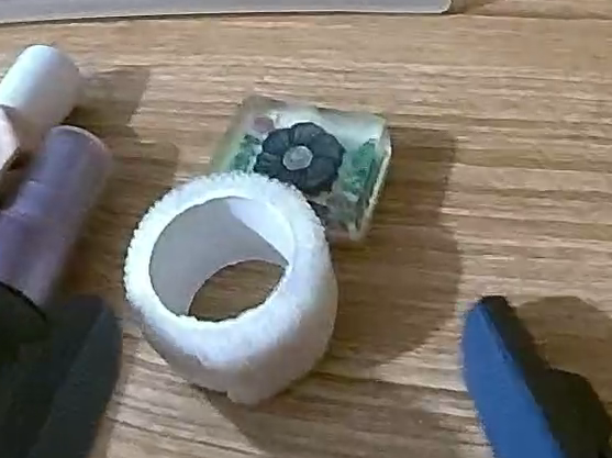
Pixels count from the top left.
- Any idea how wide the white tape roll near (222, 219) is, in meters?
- about 0.036 meters
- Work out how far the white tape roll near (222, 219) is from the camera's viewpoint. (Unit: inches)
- about 5.1 inches
